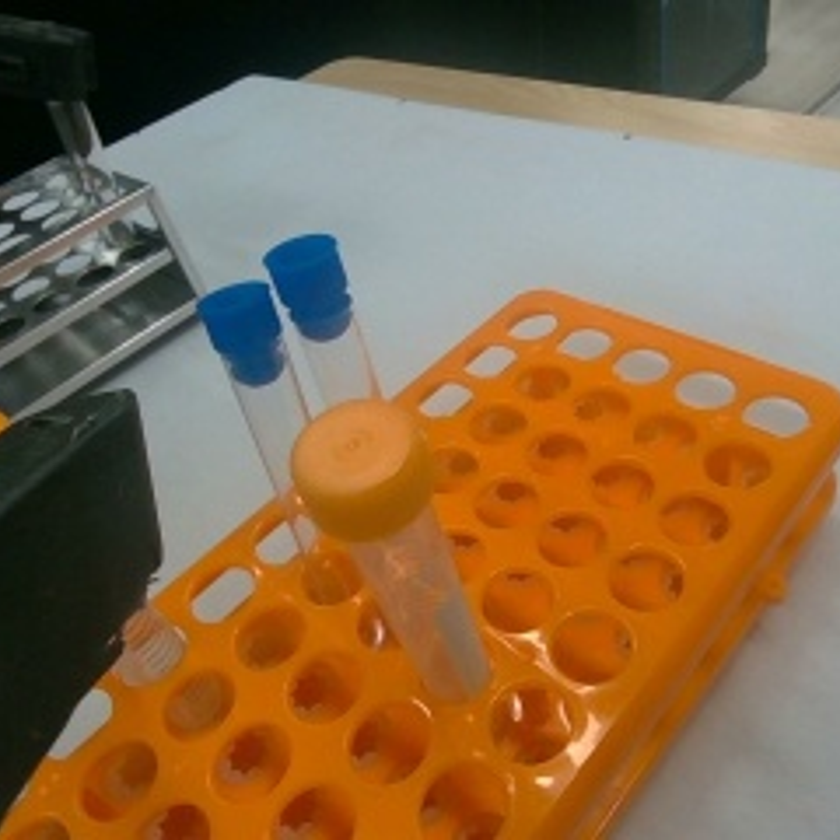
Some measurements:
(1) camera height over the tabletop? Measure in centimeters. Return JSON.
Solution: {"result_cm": 20.7}
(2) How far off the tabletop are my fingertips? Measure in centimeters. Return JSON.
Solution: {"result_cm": 12.4}
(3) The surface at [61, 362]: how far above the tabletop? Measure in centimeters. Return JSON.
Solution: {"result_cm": 2.0}
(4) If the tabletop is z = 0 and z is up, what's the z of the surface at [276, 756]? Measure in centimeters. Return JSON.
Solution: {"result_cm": 4.2}
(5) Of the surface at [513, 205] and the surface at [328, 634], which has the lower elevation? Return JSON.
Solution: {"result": "surface at [513, 205]"}
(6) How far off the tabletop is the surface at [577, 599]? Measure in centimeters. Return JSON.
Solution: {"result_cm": 4.9}
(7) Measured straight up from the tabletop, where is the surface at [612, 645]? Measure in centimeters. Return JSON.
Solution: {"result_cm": 4.4}
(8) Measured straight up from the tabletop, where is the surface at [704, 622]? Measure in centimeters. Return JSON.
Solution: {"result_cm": 4.6}
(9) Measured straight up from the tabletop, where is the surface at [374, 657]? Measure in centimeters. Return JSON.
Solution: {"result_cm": 4.8}
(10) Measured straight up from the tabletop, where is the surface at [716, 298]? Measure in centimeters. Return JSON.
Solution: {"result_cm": 0.0}
